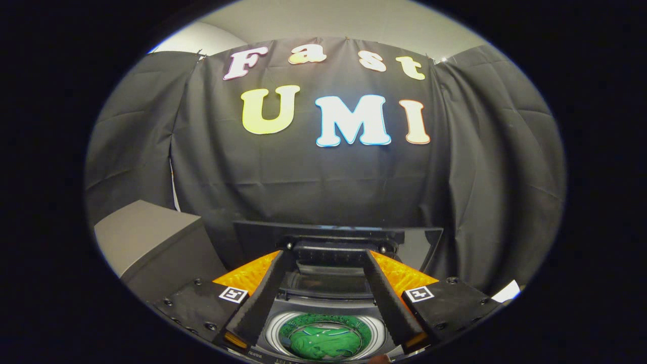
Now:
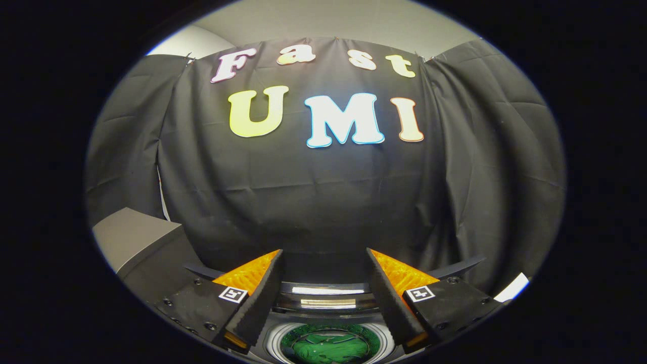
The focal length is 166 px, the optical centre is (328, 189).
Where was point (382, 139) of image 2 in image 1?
[389, 141]
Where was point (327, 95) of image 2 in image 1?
[337, 96]
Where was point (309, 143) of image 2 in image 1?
[318, 142]
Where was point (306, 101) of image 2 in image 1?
[317, 101]
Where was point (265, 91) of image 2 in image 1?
[277, 90]
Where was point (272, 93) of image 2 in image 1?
[284, 92]
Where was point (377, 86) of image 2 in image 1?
[387, 88]
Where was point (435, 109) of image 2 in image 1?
[443, 113]
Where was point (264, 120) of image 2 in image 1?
[275, 118]
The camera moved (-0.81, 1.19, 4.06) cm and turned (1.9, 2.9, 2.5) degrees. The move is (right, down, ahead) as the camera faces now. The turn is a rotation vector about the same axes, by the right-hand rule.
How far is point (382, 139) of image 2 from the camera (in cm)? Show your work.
In image 1: (389, 141)
Lens distortion: too large to triangulate
Estimated depth ≈ 73.0 cm
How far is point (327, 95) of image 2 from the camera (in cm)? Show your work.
In image 1: (337, 96)
Lens distortion: too large to triangulate
Estimated depth ≈ 70.9 cm
